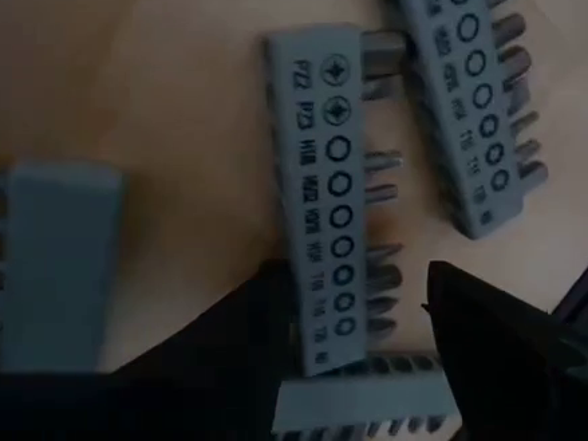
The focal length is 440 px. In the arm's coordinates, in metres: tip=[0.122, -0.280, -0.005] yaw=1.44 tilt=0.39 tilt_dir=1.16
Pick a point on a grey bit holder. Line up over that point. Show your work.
Grey bit holder: at (328, 213)
Spot straight below the gripper: (355, 279)
Offset right in the picture ~ -0.009 m
Offset up in the picture ~ 0.022 m
Picture right, in the arm's axes = (cos(yaw), sin(yaw)) = (cos(1.44), sin(1.44)) = (0.130, 0.991)
Picture up, in the arm's axes = (-sin(yaw), cos(yaw)) = (-0.991, 0.130)
Move = offset right * picture right + offset up * picture up = -0.009 * (0.130, 0.991) + 0.022 * (-0.991, 0.130) = (-0.023, -0.006) m
Goal = tip + move = (0.122, -0.280) + (-0.023, -0.006) = (0.099, -0.286) m
Length of the move = sqrt((-0.023)**2 + (-0.006)**2) = 0.024 m
Lined up before moving (within 0.02 m)? 0.024 >= 0.02, so no
